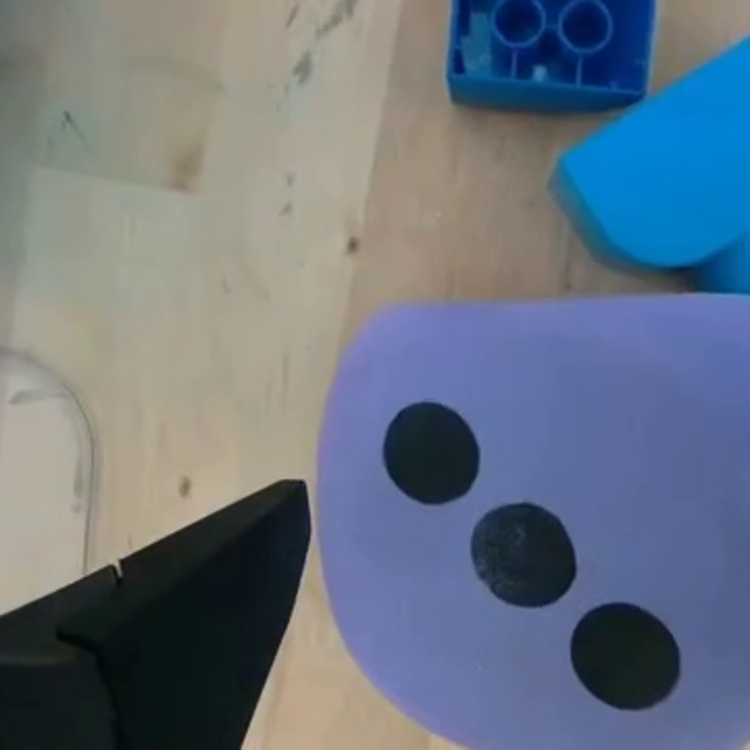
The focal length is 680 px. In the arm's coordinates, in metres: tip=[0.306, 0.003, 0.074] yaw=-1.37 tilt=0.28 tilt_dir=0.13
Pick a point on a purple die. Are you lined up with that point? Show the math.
Purple die: pixel (557, 511)
Going straight down, the gripper lands at: (540, 499)
Offset right in the picture ≈ 0.002 m
Offset up in the picture ≈ 0.000 m
Picture right, in the arm's axes = (cos(yaw), sin(yaw)) = (cos(-1.37), sin(-1.37)) = (0.199, -0.980)
Picture up, in the arm's axes = (-sin(yaw), cos(yaw)) = (0.980, 0.199)
Move = offset right × picture right + offset up × picture up = 0.002 × (0.199, -0.980) + 0.000 × (0.980, 0.199) = (0.000, -0.002) m
Goal = tip + move = (0.306, 0.003) + (0.000, -0.002) = (0.306, 0.001) m
Distance to move = √(0.000² + (-0.002)²) = 0.002 m
Lined up (within 0.02 m)? 0.002 < 0.02, so yes
